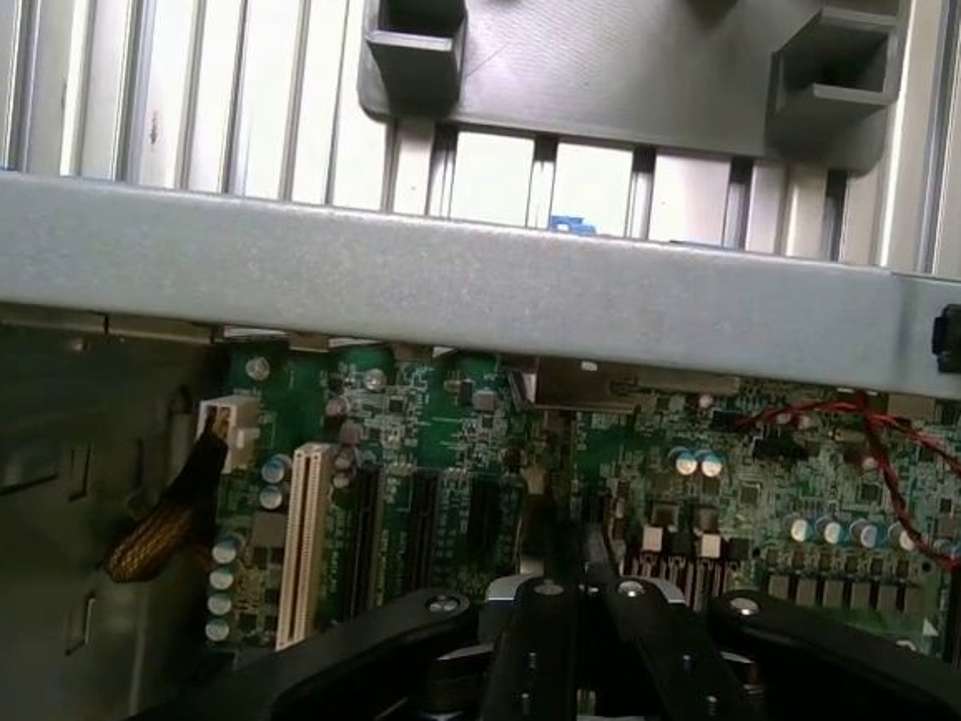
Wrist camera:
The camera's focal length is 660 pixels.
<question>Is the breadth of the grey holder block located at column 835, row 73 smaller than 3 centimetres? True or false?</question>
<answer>false</answer>
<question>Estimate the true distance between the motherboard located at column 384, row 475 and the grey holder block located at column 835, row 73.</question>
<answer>Approximately 22.4 centimetres.</answer>
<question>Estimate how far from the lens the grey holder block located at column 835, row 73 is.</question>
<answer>Close to 24.2 centimetres.</answer>
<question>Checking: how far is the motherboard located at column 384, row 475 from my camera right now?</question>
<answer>That's 23.6 centimetres.</answer>
